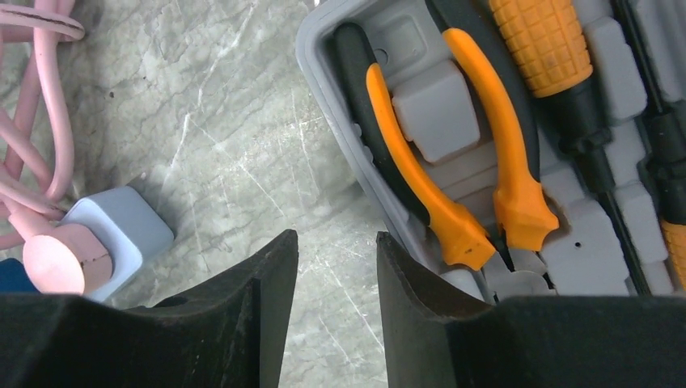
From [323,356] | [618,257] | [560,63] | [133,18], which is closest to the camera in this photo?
[560,63]

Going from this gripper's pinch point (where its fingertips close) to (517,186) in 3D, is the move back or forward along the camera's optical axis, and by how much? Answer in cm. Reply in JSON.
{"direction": "back", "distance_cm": 2.0}

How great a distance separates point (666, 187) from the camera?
12.5cm

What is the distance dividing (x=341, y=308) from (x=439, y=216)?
3.36 inches

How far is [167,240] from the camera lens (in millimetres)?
191

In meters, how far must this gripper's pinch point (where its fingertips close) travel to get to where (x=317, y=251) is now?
0.038

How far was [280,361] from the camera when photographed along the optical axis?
0.362ft

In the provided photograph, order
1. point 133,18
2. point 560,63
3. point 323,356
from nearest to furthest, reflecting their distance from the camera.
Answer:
1. point 560,63
2. point 133,18
3. point 323,356

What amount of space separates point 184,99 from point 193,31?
0.032m

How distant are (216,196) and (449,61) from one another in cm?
13.1

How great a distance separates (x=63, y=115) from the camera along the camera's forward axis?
16.6cm

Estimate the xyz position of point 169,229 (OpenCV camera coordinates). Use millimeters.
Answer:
(-100, 21, 195)

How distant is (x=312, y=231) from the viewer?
18.0 centimetres

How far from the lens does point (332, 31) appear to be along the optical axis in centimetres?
12.9

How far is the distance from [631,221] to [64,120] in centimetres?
25.0

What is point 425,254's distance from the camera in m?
0.149

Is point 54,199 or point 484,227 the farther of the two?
point 54,199

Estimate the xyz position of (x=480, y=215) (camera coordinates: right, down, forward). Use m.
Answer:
(0.057, 0.010, 0.152)

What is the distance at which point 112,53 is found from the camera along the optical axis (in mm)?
171

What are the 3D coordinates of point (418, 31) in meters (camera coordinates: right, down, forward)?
(0.027, -0.062, 0.134)

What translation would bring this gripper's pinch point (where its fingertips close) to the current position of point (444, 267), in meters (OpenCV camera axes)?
(0.047, 0.014, 0.004)

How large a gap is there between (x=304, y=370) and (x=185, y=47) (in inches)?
7.42

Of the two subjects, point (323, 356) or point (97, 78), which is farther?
point (323, 356)

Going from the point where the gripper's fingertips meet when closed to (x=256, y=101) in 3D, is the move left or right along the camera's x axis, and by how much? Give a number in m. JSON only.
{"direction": "left", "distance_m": 0.038}

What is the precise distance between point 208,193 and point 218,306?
0.130 metres

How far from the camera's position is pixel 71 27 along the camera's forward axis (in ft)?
0.529
